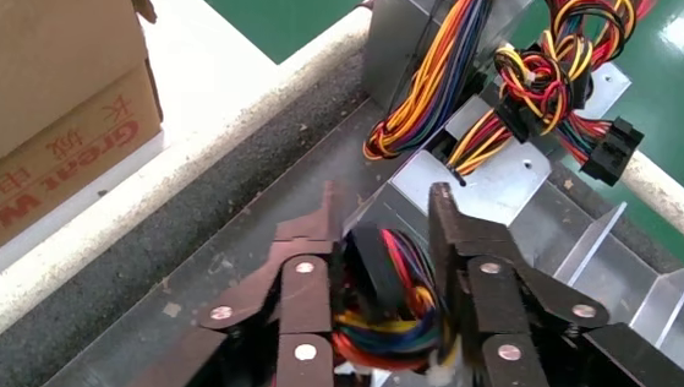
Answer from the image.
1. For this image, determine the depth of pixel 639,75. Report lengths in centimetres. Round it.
166 centimetres
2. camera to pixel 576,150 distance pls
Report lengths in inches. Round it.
12 inches
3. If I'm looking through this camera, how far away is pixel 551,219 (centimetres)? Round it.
46 centimetres
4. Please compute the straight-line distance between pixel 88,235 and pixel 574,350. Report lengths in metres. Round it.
0.30 metres
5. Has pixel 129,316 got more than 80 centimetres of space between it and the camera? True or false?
false
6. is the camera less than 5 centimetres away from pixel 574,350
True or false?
false
